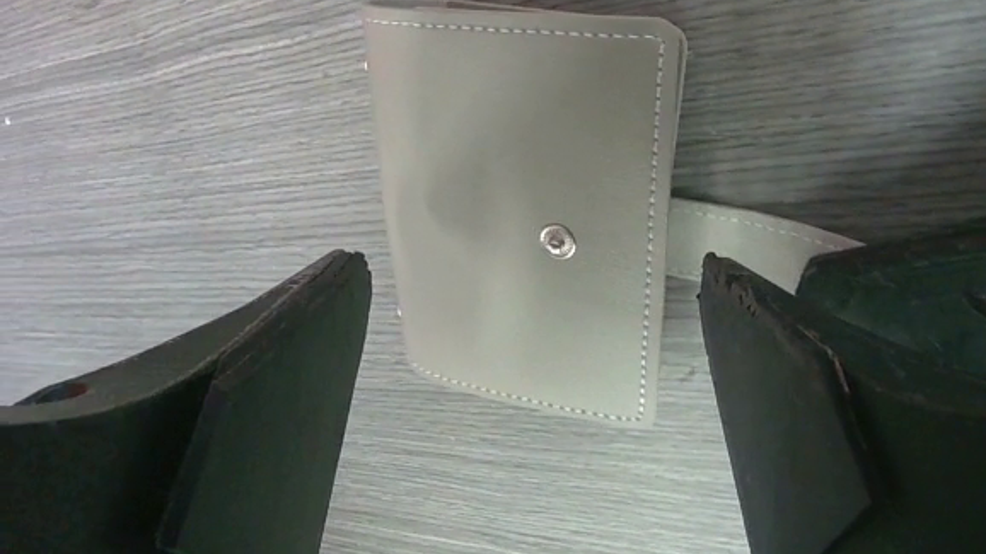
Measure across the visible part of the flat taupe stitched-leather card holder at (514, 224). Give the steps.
Actual span ≈ 11.7 cm
Edge pixels: (382, 199), (854, 240)
Apparent span = √((854 − 382)² + (240 − 199)²) = 474 px
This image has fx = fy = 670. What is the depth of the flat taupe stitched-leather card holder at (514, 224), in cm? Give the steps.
Distance from the camera = focal length × actual span / apparent span = 670 × 11.7 / 474 = 16.5 cm
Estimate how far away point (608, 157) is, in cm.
14.7
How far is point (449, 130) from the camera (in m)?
0.158
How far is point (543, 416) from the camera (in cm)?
21.1
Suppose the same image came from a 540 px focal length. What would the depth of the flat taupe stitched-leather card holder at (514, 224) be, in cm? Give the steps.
Distance from the camera = focal length × actual span / apparent span = 540 × 11.7 / 474 = 13.3 cm
